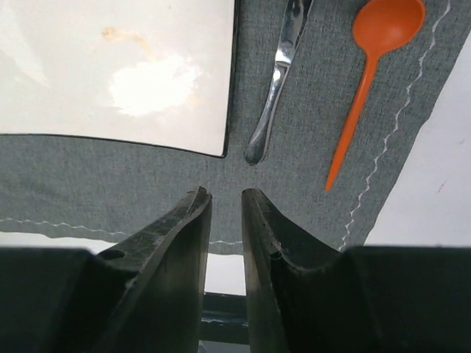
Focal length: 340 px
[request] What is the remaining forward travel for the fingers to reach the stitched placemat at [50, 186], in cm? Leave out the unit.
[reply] 11.1
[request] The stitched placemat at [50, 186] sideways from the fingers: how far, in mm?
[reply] left by 183
